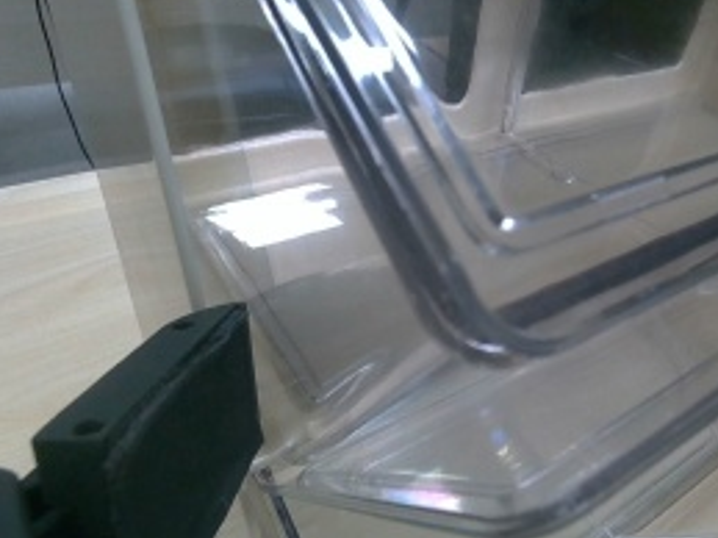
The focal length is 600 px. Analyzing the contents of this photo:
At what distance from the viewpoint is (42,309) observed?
0.325 meters

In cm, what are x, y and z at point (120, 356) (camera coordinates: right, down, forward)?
(-11.2, 4.2, 30.4)

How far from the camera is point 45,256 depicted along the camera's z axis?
35.7 cm

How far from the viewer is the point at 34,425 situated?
0.273 meters

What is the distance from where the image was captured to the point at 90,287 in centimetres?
33.9

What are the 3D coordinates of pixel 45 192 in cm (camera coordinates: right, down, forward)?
(-19.0, -4.6, 40.2)

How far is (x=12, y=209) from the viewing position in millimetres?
387

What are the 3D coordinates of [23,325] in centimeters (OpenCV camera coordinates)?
(-16.1, 2.8, 31.7)

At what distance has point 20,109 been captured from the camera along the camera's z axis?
1595 millimetres

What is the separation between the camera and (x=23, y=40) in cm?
142.5

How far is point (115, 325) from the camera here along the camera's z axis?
31.9 cm

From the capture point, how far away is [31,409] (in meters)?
0.279
